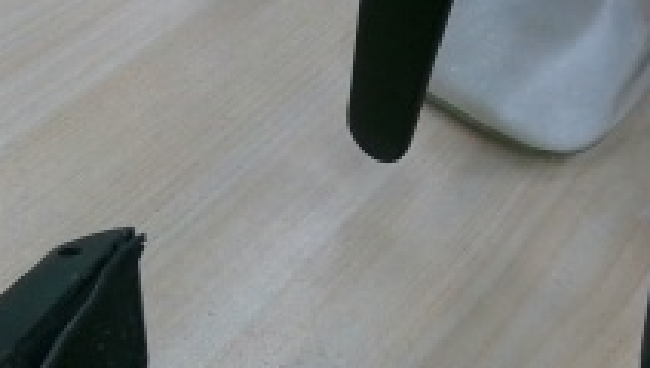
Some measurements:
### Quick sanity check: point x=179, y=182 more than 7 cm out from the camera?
yes

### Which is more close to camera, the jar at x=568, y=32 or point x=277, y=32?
the jar at x=568, y=32

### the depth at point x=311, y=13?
20.0 cm

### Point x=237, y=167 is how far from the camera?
16.6 cm

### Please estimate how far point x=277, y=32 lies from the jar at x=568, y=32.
8.0 cm

